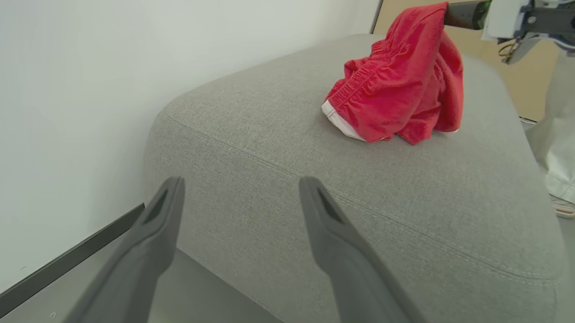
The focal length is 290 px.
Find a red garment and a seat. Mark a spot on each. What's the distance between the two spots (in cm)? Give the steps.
Red garment: pixel (403, 82), depth ≈ 29.0 cm
Seat: pixel (403, 211), depth ≈ 27.8 cm
Difference in the image plane ≈ 12.9 cm
Depth difference = 29.0 - 27.8 = 1.2 cm
Total distance = sqrt(difference in the image plane^2 + depth difference^2) = sqrt(12.9^2 + 1.2^2) = 13.0 cm
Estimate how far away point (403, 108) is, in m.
0.30
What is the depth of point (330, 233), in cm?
8.0
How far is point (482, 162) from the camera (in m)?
0.33
